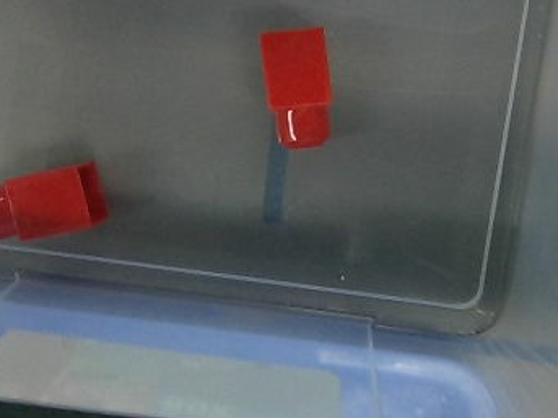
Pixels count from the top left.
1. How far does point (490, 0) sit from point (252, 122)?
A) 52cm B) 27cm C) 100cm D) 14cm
D)
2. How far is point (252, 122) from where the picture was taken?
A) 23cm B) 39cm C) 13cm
B)
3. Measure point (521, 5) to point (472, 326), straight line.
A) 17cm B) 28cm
A)
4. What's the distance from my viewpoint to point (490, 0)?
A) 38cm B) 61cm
A)
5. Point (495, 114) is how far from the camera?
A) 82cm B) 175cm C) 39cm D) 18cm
C)
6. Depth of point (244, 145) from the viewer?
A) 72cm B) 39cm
B)
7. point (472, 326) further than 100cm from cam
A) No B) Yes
A)
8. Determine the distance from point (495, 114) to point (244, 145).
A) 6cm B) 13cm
B)
